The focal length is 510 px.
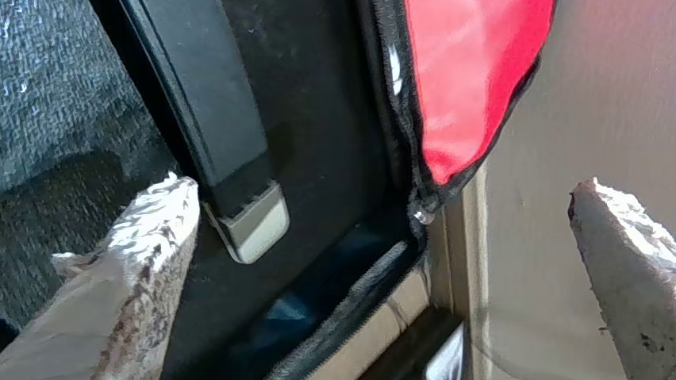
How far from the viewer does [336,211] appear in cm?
23.7

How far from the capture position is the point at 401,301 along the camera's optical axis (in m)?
0.584

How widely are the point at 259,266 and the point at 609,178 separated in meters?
0.306

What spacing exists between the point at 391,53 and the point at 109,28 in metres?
0.110

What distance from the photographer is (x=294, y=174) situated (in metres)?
0.212

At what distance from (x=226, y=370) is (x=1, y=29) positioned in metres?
0.147

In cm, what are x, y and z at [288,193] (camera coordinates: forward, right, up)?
(21.3, -2.0, -0.2)

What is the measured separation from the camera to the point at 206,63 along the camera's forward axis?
0.530 feet

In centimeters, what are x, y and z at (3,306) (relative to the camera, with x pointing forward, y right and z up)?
(14.9, -9.9, -3.4)

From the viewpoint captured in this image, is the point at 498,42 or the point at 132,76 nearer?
the point at 132,76

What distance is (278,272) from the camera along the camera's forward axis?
0.730 ft

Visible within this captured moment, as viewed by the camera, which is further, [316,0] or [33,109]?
[316,0]

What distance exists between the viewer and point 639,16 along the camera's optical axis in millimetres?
325

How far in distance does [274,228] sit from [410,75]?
89 millimetres

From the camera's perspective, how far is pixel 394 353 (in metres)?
0.586

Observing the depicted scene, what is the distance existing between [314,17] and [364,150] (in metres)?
0.065

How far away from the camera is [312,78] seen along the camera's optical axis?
206mm

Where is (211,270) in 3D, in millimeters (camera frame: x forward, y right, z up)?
(197, -49, -31)

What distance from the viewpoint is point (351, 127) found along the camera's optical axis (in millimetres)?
228

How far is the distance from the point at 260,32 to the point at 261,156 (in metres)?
0.043
